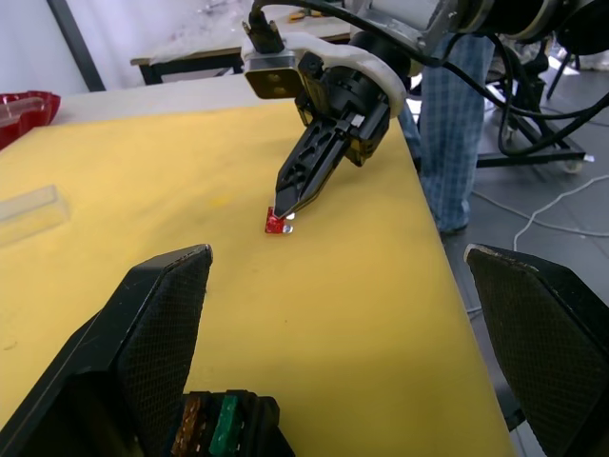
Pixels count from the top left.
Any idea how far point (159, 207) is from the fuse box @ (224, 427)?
A straight line from point (159, 207) to the fuse box @ (224, 427) would be 24.8 cm long.
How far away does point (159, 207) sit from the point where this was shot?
From where the picture was taken, point (159, 207) is about 33.5 cm away.
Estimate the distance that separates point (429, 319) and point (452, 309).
Going straight from point (429, 319) to point (452, 309) covers 1.5 cm.
